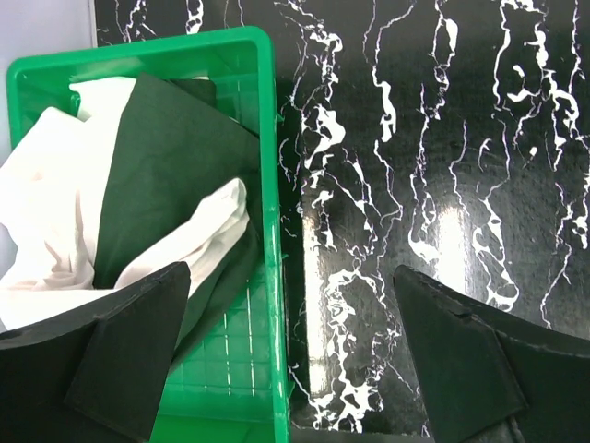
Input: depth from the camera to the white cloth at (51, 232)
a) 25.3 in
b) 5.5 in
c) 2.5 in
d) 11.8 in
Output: d) 11.8 in
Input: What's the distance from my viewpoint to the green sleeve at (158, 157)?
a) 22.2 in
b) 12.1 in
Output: b) 12.1 in
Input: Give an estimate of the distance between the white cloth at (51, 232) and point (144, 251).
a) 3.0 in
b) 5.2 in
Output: a) 3.0 in
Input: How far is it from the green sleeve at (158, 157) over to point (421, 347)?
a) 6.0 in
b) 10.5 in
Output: b) 10.5 in
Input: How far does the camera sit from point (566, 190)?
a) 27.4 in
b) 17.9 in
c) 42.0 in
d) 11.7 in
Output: d) 11.7 in
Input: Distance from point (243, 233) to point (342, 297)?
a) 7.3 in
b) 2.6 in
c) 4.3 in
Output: c) 4.3 in
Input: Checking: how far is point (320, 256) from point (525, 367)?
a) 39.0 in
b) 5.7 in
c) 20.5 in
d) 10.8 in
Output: d) 10.8 in
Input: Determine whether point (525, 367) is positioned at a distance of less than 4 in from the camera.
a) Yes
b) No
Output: a) Yes
